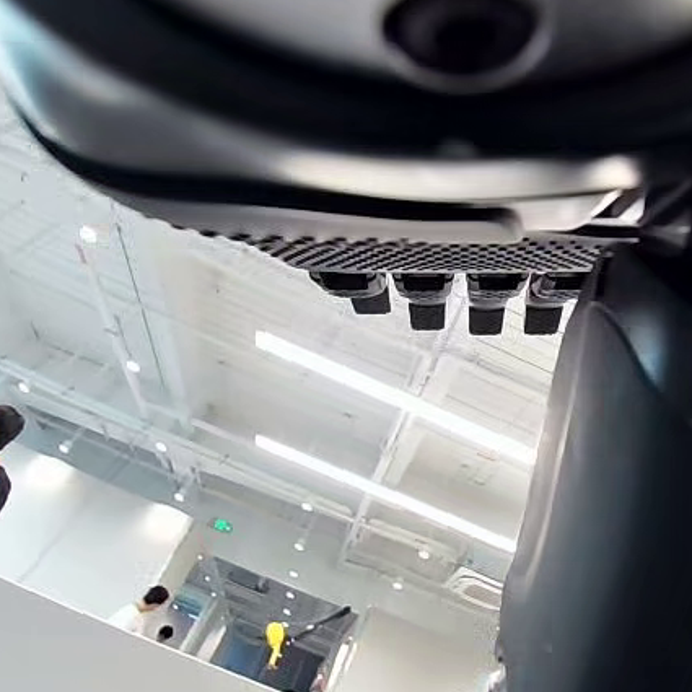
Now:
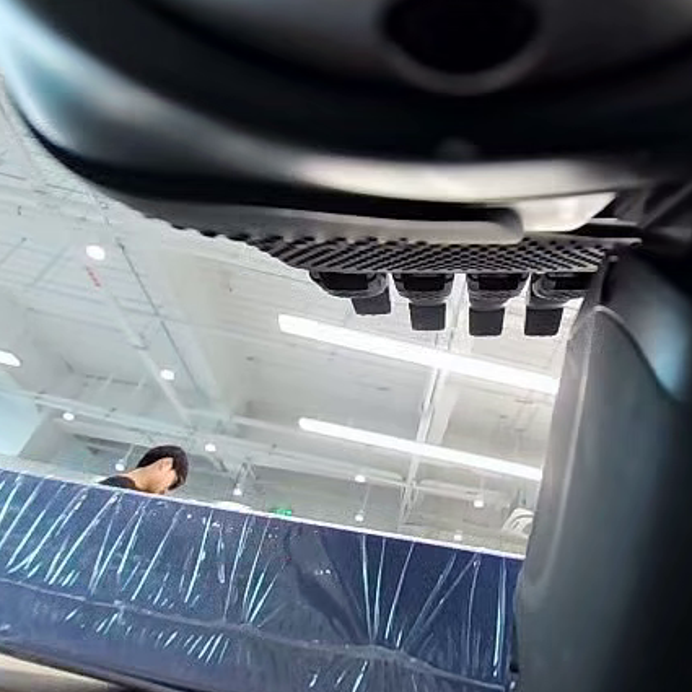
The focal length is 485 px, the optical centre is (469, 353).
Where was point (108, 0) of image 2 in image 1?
on the gripper
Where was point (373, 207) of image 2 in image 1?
on the gripper
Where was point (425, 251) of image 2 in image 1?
on the gripper
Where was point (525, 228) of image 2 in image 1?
on the gripper
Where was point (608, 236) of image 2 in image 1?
on the gripper
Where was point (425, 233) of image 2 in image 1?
on the gripper
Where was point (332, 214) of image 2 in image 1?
on the gripper
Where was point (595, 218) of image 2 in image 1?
on the gripper
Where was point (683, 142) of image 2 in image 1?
on the gripper
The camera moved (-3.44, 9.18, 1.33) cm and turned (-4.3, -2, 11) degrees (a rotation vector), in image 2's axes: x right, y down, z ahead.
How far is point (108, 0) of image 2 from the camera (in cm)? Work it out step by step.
Match in image 1: it moves with the camera, so can't triangulate
Estimated depth ≈ 3.8 cm
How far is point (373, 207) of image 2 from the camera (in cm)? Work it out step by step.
Match in image 1: it moves with the camera, so can't triangulate
Estimated depth ≈ 5.0 cm
